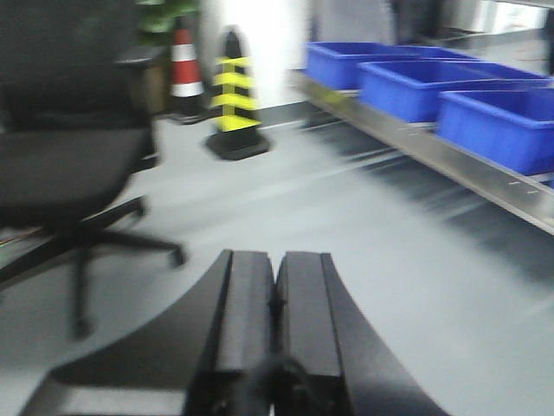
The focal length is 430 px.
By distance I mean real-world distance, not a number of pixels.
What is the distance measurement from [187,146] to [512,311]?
1.623 m

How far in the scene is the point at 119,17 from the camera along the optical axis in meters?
1.274

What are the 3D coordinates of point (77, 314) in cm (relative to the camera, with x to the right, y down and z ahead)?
(-54.4, 36.4, 125.7)

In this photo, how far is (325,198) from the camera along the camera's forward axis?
1849mm

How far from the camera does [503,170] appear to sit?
1.275m

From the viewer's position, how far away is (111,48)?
1.271 meters

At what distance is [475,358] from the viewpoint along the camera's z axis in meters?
1.156

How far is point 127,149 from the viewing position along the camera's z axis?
1.221 meters

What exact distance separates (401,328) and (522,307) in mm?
386

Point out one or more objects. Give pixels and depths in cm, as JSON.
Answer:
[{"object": "red-white cone", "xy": [183, 65], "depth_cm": 239.1}, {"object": "yellow-black cone", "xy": [235, 104], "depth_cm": 207.0}, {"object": "office chair", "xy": [70, 147], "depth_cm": 124.4}]

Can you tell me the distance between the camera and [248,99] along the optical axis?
2.091 meters

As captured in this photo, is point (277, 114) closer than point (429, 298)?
No

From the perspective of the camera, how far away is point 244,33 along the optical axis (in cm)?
219.3

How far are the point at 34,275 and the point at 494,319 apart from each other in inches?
56.64

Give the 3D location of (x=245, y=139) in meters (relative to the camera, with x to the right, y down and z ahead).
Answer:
(-0.114, -0.238, 2.172)

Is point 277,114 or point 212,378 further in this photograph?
point 277,114

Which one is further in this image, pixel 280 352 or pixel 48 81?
pixel 48 81

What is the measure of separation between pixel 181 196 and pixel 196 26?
3.517 feet
